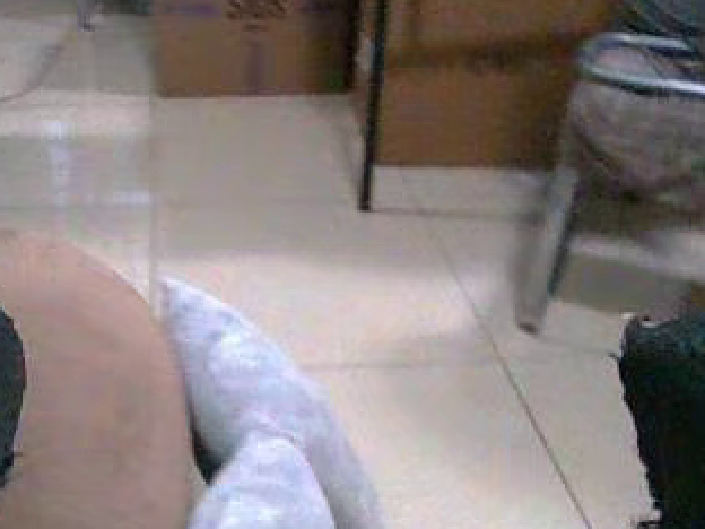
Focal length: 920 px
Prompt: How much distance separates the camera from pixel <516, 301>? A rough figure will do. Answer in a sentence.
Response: I'd say 161 cm.

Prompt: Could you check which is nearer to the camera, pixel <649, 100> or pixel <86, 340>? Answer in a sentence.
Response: Pixel <86, 340> is closest.

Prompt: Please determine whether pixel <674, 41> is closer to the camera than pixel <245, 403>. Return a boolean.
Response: false

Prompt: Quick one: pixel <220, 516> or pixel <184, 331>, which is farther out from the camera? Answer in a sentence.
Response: It would be pixel <184, 331>.

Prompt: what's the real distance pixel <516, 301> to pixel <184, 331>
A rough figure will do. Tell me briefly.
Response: Roughly 83 cm.

